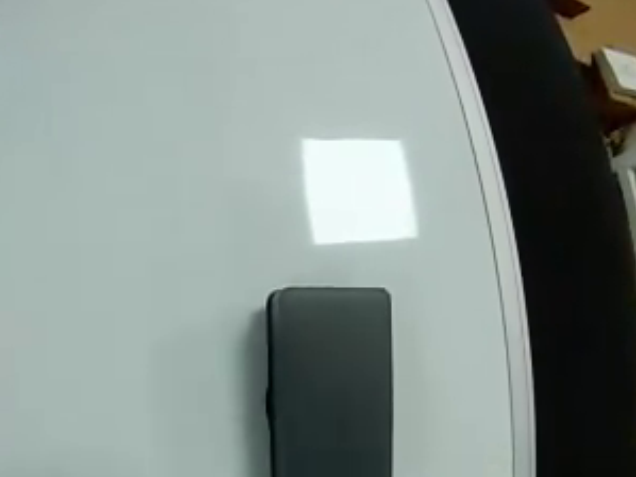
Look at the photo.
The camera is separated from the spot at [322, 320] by 18 centimetres.
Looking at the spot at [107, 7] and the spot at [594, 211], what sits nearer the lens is the spot at [107, 7].
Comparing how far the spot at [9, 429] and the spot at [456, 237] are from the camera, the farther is the spot at [456, 237].
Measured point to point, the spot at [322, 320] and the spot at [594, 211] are 23 centimetres apart.
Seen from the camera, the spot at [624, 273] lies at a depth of 27 centimetres.
